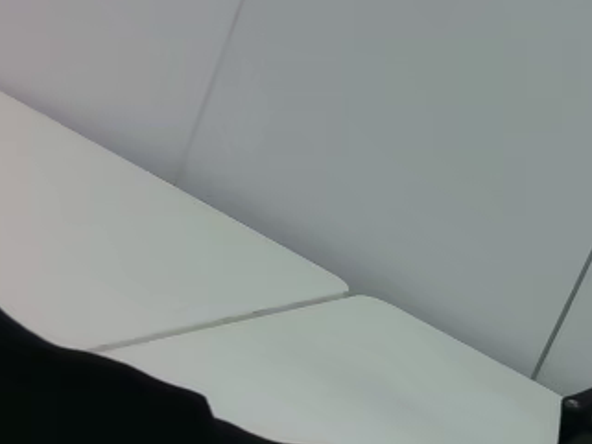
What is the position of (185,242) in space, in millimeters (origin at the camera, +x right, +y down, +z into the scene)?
(-85, 16, 868)

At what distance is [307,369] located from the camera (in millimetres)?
718

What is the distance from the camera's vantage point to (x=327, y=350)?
766 mm

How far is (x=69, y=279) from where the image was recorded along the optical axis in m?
0.709

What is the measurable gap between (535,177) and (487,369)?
0.511 ft

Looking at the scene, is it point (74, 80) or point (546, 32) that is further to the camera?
point (74, 80)

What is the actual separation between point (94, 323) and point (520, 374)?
37.7 centimetres

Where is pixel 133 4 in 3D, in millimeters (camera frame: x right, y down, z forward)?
(-143, -193, 1017)

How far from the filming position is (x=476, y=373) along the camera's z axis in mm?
844

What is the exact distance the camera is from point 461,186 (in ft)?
2.962

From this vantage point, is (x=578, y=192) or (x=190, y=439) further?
(x=578, y=192)

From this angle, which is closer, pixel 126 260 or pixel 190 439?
pixel 190 439

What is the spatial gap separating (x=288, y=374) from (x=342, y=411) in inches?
1.80

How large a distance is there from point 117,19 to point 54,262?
1.195 feet

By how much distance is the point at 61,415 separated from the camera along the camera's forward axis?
1.729 feet

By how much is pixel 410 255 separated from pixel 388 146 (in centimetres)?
9.2

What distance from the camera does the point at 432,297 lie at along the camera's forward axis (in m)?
0.923

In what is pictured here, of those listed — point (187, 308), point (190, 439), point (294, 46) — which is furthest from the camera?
point (294, 46)

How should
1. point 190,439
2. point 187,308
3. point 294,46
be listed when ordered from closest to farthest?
point 190,439, point 187,308, point 294,46

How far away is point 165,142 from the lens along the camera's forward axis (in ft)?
3.341

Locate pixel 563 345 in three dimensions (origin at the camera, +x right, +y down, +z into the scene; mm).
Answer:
(212, 98, 878)

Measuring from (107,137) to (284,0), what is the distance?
21.5 centimetres

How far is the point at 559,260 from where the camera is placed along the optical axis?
873mm
